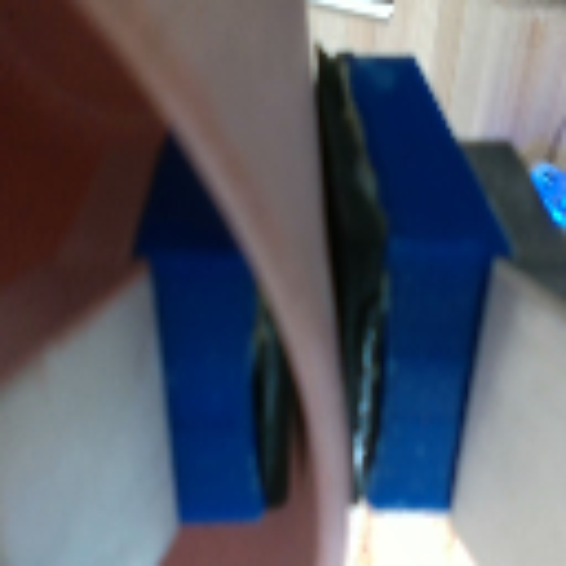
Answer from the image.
**How much distance separates the camera from the spot at pixel <462, 24> (cm)? Leave out the unit.**
62.3

**Estimate depth: the spot at pixel <550, 77>. I need it in cm. Leave out the unit.**
65.1

**Estimate depth: the spot at pixel <475, 24>. I need it in cm. Leave out the unit.**
62.4

**For this image, determine the depth of the spot at pixel <541, 148>. I need it in cm. Leave out the unit.**
68.2

**Depth to the spot at pixel <355, 33>, please. I need it in cm. Leave out the unit.**
61.9

**How far away does the spot at pixel <506, 59> sit from the point where this was shot (cm)? Leave out the unit.**
64.1

**The spot at pixel <532, 108> — depth (cm)? Leave out the unit.**
66.3

